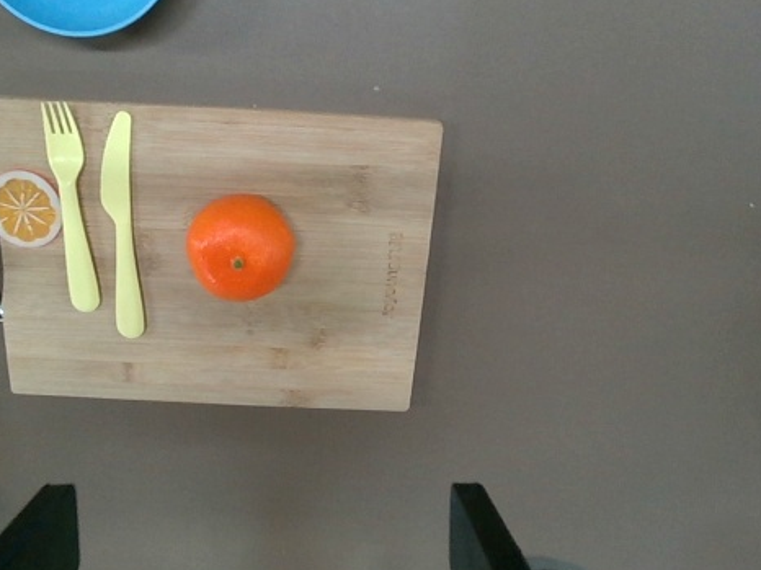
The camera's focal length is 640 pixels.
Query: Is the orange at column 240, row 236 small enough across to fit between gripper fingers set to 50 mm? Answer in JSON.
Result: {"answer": false}
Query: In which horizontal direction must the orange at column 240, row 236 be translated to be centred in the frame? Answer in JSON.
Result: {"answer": "right"}
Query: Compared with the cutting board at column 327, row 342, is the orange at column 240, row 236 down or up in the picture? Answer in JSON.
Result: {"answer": "up"}
